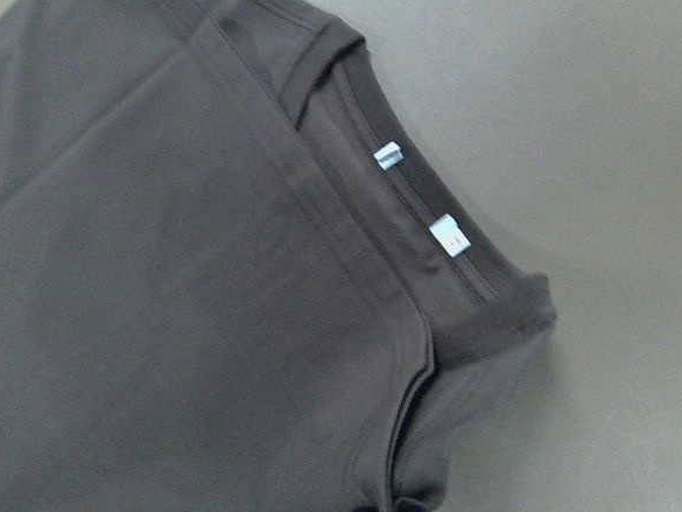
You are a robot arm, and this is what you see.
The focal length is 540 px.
Quick sanity check: the collar @ (472, 218) more than 15 cm out from the camera?
1: Yes
2: No
=> 1
Give me the range from the camera to the spot at pixel (517, 165).
1: 28.1 cm
2: 46.1 cm
=> 1
In this picture, how far from the camera is the spot at pixel (63, 252)?
1: 60.3 cm
2: 33.0 cm
3: 18.1 cm
=> 2
Give the depth of the spot at pixel (96, 336) relative to the camera.
1: 20.7 cm
2: 49.8 cm
3: 77.3 cm
4: 32.1 cm
=> 4
Please estimate how far the collar @ (472, 218) lies from the spot at pixel (490, 95).
1: 13.2 cm
2: 6.6 cm
3: 9.4 cm
4: 4.7 cm
=> 2
